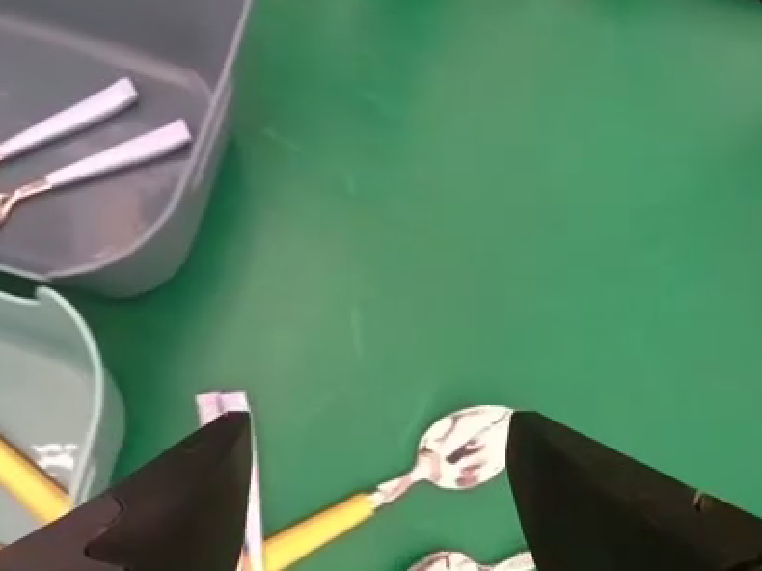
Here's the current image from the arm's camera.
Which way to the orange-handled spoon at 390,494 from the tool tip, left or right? right
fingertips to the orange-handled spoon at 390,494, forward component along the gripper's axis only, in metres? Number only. 0.201
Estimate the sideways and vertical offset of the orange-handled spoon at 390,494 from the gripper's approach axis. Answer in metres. 0.025 to the right; 0.143 down
